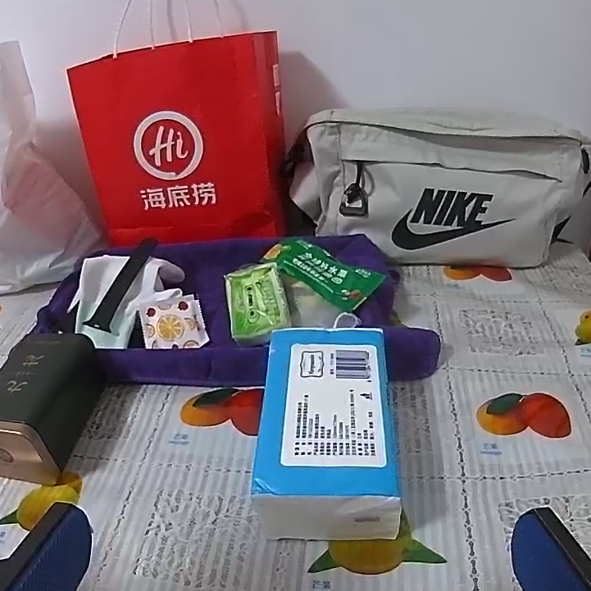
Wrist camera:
**To grasp the blue tissue pack at pixel (x=325, y=479), what opening width is needed?
Options: 159mm | 86mm | 47mm | 293mm**
86mm

**which is nearer, the purple towel at pixel (x=412, y=349) or the grey Nike bag at pixel (x=435, y=186)
Options: the grey Nike bag | the purple towel**
the purple towel

**If I drew a straight line from the red paper bag at pixel (x=179, y=127) to the blue tissue pack at pixel (x=325, y=479), how long would it be?
Options: 270mm | 428mm | 679mm**
428mm

**Guess how far the red paper bag at pixel (x=179, y=127) is from the lens.
Options: 512mm | 250mm**
512mm

